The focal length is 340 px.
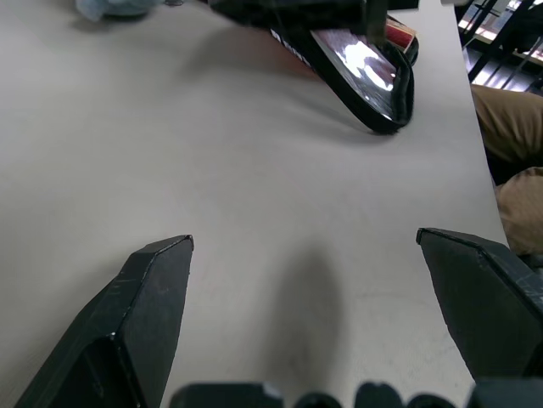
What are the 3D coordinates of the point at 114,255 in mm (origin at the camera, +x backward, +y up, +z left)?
(-115, -18, 55)

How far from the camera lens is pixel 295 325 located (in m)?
0.12

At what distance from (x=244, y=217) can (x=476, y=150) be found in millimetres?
176

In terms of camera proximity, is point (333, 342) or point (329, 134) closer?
point (333, 342)

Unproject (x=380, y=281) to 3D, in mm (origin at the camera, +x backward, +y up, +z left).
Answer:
(-137, -32, -45)

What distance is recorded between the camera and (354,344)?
0.12m

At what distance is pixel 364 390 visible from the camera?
0.05m

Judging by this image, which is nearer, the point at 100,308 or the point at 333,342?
the point at 100,308

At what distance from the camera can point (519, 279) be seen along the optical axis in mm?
65

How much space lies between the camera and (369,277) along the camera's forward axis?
137mm

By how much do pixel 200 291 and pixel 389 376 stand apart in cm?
7.1

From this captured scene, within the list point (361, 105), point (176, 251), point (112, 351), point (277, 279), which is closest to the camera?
point (112, 351)

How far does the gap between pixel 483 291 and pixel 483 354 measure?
14mm

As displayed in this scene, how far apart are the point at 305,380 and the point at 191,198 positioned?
8.0cm

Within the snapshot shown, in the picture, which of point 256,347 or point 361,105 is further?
point 361,105

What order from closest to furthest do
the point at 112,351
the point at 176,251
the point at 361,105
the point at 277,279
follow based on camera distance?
the point at 112,351 → the point at 176,251 → the point at 277,279 → the point at 361,105

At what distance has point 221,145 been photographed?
0.16 m

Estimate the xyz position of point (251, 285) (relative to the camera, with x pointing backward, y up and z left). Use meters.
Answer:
(-0.122, -0.029, 0.007)

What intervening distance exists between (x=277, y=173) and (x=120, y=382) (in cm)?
11.5

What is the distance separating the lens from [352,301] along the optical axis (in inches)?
5.06

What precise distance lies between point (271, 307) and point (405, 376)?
0.171ft

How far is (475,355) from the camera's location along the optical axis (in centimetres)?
7.6

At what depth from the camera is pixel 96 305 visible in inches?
2.51
